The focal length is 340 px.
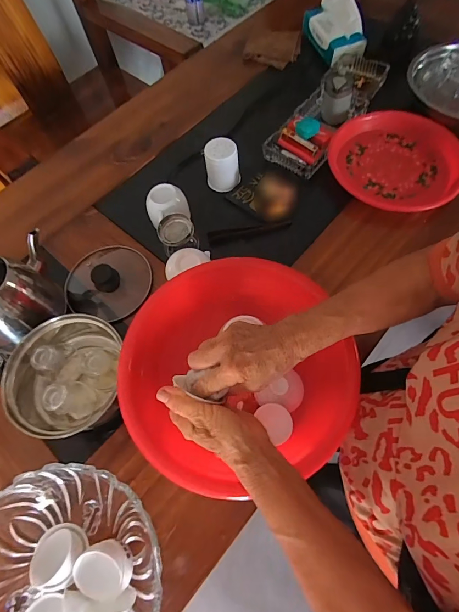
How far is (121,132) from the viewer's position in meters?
0.808

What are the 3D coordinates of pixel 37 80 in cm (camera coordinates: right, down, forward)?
(-66.7, -78.8, 118.4)

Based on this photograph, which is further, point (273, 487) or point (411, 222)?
point (411, 222)

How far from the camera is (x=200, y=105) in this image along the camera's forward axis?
0.823 metres

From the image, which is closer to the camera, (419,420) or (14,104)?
(419,420)

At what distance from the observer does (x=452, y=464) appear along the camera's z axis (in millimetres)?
262

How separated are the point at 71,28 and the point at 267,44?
926 mm

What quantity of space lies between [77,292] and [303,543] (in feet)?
1.784

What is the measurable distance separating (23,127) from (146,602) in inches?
57.68

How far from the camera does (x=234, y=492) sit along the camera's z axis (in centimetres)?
38.6

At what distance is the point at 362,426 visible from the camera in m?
0.408

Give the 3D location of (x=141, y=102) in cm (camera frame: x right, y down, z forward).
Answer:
(-21.0, -49.3, 81.6)

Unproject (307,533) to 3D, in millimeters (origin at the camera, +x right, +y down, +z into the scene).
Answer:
(65, 188, 287)

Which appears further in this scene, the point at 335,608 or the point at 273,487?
the point at 273,487

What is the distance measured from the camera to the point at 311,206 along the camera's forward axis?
2.036ft

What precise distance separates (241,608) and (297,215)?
3.615 feet

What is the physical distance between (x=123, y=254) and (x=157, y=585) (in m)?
0.488

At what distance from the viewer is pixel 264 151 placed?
701 millimetres

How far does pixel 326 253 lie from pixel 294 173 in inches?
8.00

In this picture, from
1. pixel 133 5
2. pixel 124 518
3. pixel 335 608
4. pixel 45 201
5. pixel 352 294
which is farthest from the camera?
pixel 133 5

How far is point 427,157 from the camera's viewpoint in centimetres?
66.5

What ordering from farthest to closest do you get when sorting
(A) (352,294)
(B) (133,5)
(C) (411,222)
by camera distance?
(B) (133,5) > (C) (411,222) > (A) (352,294)

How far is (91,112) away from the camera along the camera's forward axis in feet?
4.397
